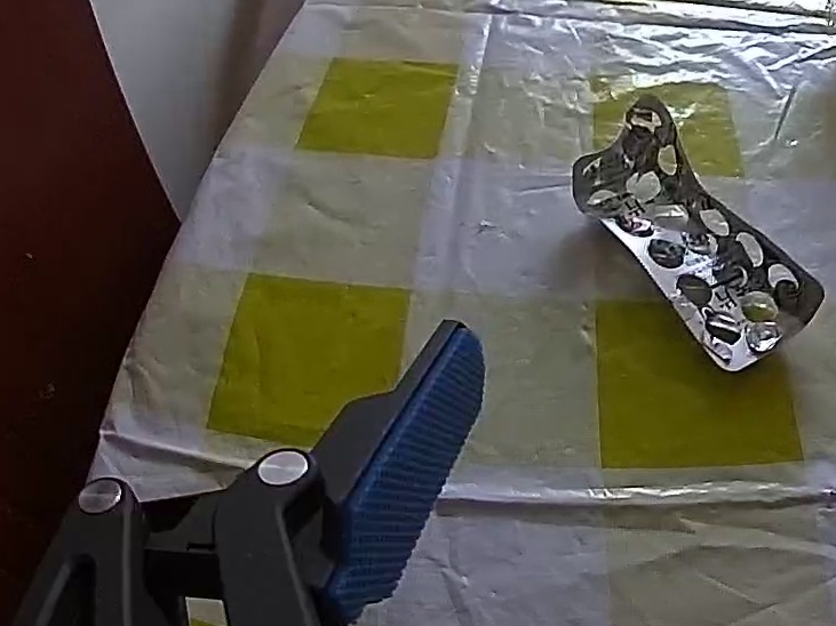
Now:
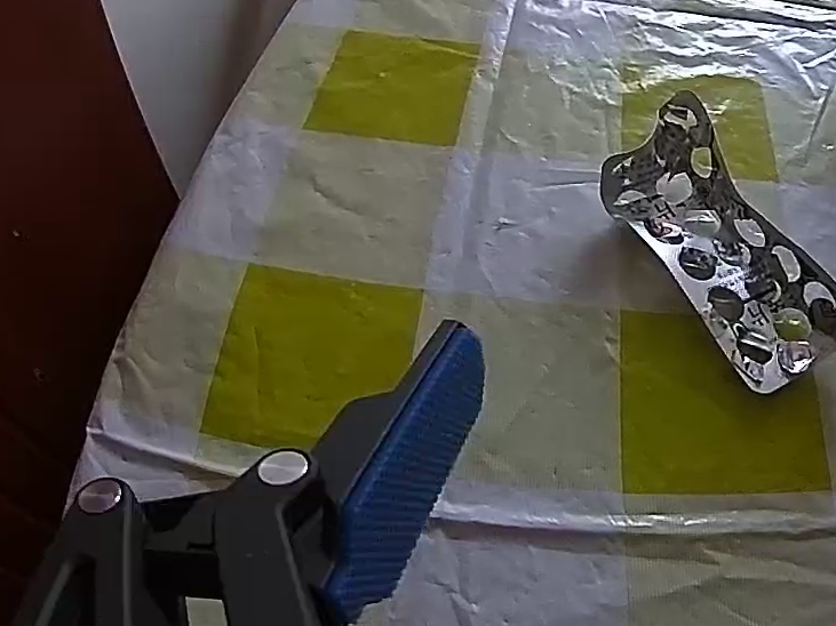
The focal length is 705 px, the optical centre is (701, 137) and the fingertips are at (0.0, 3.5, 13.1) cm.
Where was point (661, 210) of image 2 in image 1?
[631, 207]
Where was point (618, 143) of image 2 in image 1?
[589, 147]
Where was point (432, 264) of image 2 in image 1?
[420, 266]
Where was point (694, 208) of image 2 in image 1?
[663, 204]
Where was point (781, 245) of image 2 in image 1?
[744, 231]
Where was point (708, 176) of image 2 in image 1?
[673, 173]
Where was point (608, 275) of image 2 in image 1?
[585, 270]
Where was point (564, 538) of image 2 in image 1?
[546, 512]
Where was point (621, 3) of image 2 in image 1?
[591, 20]
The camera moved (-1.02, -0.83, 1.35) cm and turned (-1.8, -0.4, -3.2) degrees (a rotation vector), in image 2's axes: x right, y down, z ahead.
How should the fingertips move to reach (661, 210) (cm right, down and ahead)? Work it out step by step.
Same point in image 1: (631, 207)
Lens distortion: small
Without the rotation = (631, 207) rotated by (1.8, 0.4, 3.2) degrees = (633, 181)
Disparity in y = 181 − 210 = -29 px
Pixels from centre = 181 − 137 = 44 px
Depth = (focal length × move down − pixels from centre × move ahead) ÷ disparity = (705 × (-0.83) − 44 × 1.35) ÷ (-29) = (-585.15 − 59.4) ÷ (-29) = -644.55 ÷ (-29) = 22.2 cm
Right of the camera = (x − centre x) × depth ÷ focal length = (661 − 701) × 22.2 ÷ 705 = -1.3 cm
Down from the camera = (y − centre y) × depth ÷ focal length = (210 − 137) × 22.2 ÷ 705 = 2.3 cm
Offset = (right, down, depth) − fingertips = (-1.3, 2.3, 22.2) − (0.0, 3.5, 13.1) = (-1.3, -1.2, 9.1) cm
Between the fingers? no
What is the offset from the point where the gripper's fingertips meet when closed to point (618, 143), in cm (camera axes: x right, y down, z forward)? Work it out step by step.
Same point in image 1: (589, 147)
Lens distortion: small
Without the rotation = (589, 147) rotated by (1.8, 0.4, 3.2) degrees = (594, 119)
Disparity in x = 594 − 618 = -24 px
Pixels from centre = 594 − 701 = -107 px
Depth = (focal length × move right − pixels from centre × move ahead) ÷ disparity = (705 × (-1.02) − (-107) × 1.35) ÷ (-24) = (-719.1 − (-144.45)) ÷ (-24) = -574.65 ÷ (-24) = 23.9 cm
Right of the camera = (x − centre x) × depth ÷ focal length = (618 − 701) × 23.9 ÷ 705 = -2.8 cm
Down from the camera = (y − centre y) × depth ÷ focal length = (143 − 137) × 23.9 ÷ 705 = 0.2 cm
Offset = (right, down, depth) − fingertips = (-2.8, 0.2, 23.9) − (0.0, 3.5, 13.1) = (-2.8, -3.3, 10.8) cm
Between the fingers? no
